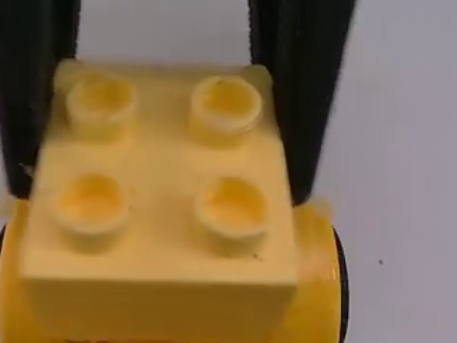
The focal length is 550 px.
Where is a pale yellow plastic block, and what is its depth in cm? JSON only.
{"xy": [160, 233], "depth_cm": 7.1}
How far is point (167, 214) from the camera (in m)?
0.072
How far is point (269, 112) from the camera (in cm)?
7.9
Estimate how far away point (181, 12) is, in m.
0.189
